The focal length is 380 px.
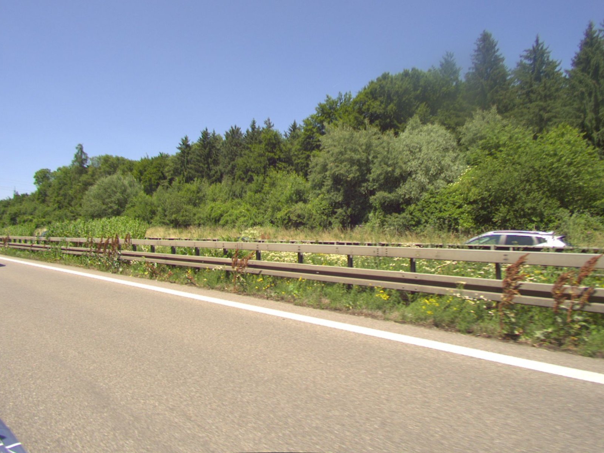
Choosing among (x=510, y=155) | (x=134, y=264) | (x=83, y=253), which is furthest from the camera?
(x=510, y=155)

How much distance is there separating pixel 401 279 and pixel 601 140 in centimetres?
4746

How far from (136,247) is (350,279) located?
10.9 m

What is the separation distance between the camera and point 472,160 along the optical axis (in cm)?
3532

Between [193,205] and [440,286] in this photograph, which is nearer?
[440,286]

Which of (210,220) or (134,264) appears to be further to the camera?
(210,220)

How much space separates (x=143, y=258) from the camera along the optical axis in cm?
1230

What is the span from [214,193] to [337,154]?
3099 cm

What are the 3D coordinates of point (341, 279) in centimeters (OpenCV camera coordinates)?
(74, 97, 722)

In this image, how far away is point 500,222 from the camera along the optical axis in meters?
30.4

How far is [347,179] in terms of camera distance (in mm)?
37490

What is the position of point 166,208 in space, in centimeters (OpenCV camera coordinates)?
(-2408, -308, 6554)

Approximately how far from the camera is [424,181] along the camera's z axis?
35.8 metres

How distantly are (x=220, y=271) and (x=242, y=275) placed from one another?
101 centimetres

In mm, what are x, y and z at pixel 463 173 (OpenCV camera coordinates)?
(15015, -4769, 35958)

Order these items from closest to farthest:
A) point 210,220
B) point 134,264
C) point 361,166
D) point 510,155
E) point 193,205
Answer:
point 134,264 < point 510,155 < point 361,166 < point 210,220 < point 193,205

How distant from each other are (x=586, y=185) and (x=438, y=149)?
11953mm

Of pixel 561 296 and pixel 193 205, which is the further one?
pixel 193 205

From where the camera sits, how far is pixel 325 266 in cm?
832

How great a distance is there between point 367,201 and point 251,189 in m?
25.7

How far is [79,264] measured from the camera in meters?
15.1

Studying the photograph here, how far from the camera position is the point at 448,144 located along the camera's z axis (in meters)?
38.2

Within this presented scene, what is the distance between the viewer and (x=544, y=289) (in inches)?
205
